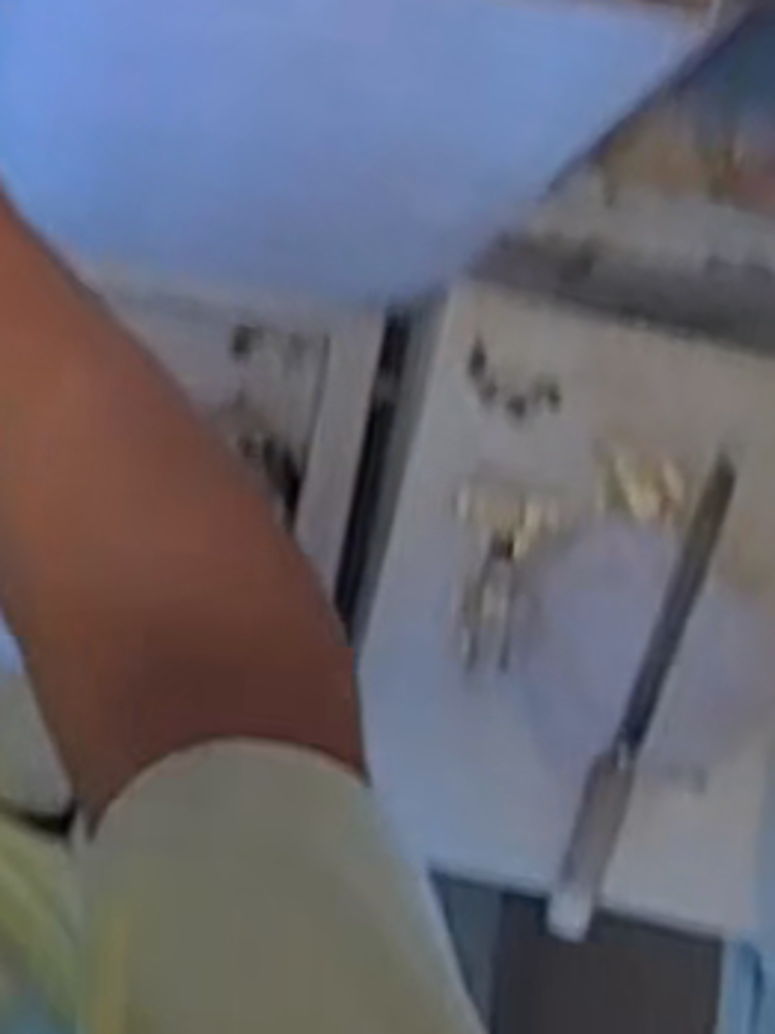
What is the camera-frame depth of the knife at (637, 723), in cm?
124.9
